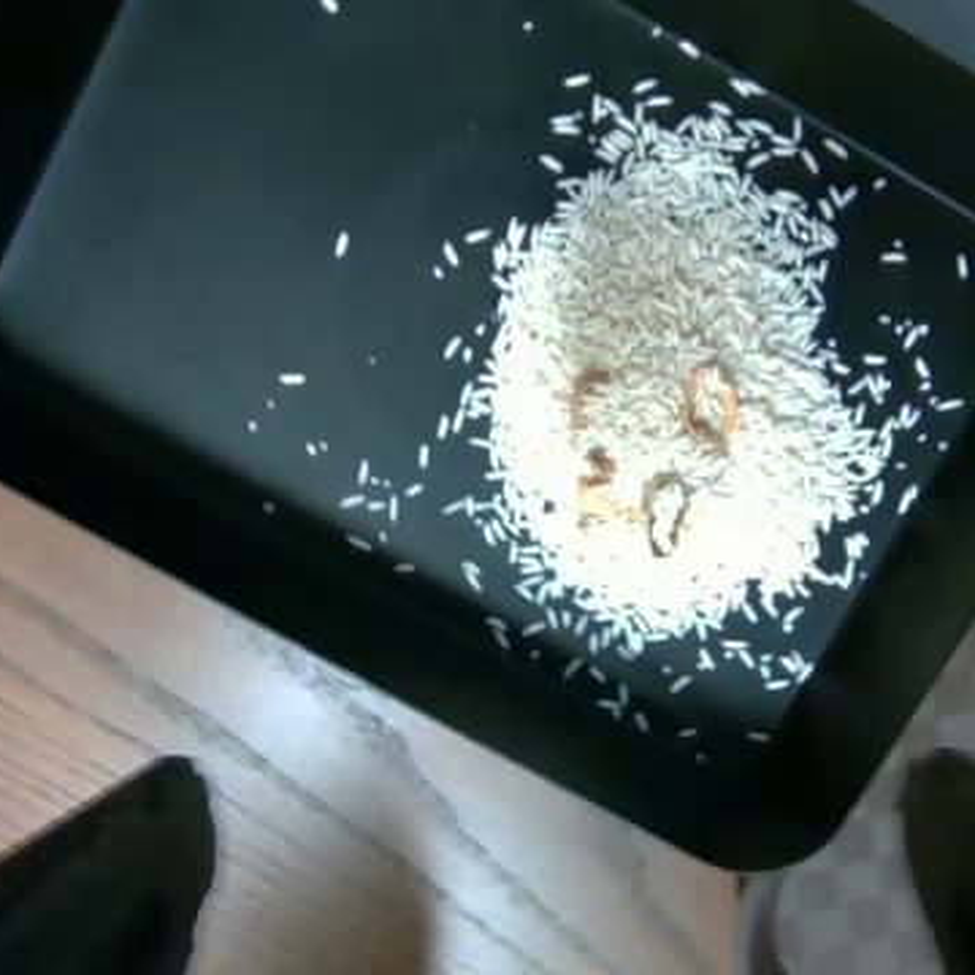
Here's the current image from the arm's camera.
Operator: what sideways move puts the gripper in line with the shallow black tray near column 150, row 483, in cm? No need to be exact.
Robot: 11 centimetres to the left.
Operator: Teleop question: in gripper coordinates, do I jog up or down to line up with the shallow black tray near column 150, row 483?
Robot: Down.
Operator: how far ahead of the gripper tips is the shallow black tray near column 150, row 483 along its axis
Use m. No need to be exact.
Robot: 0.14 metres.
